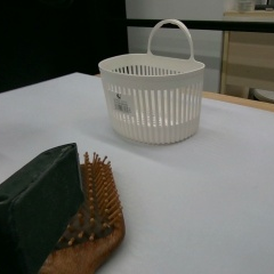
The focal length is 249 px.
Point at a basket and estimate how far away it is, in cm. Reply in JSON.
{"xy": [152, 97], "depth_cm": 31.6}
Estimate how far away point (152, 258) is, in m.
0.196
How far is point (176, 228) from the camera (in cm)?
22.2
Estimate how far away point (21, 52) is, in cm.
98.0
